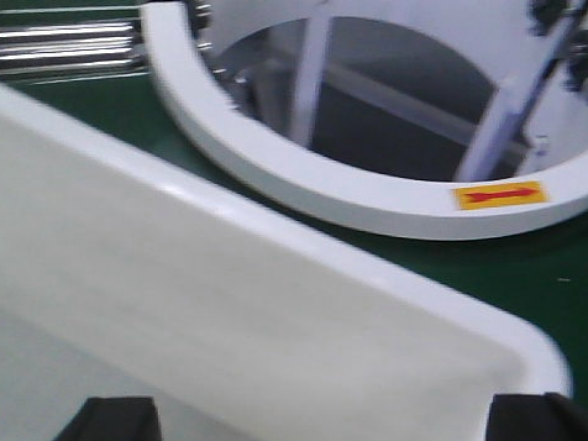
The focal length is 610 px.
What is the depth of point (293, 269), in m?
0.210
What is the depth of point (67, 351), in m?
0.440
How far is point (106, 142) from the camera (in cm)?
21.4
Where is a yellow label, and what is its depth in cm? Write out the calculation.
Pixel: (500, 194)
Endpoints: (456, 199), (546, 191)
Apparent size = √((546 - 456)² + (199 - 191)²) = 90 px
Physical size ≈ 8.0 cm
Distance from the camera = focal length · physical size / apparent size = 610 · 8.0 / 90 = 54.2 cm
